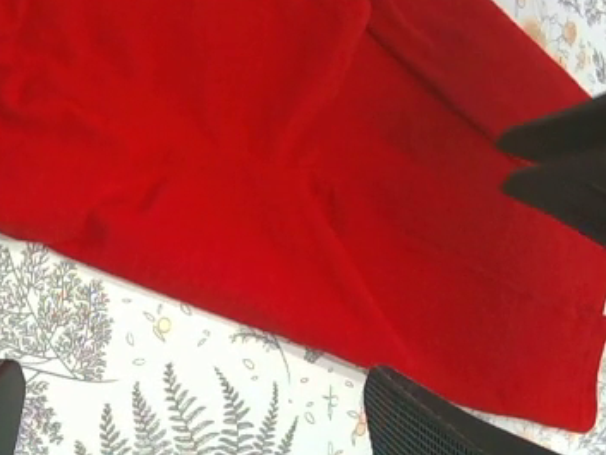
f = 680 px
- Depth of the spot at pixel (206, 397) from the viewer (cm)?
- I'd say 33.3 cm.
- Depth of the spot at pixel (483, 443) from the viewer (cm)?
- I'd say 10.0 cm.
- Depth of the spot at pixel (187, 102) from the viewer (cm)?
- I'd say 30.7 cm.
